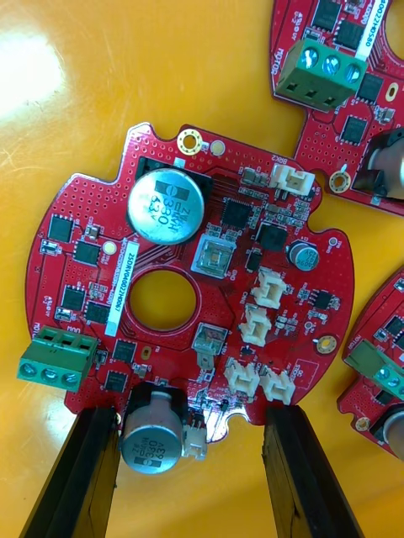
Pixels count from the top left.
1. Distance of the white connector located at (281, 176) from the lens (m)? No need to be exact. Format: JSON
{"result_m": 0.08}
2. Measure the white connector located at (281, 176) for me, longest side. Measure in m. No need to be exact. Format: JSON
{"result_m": 0.01}
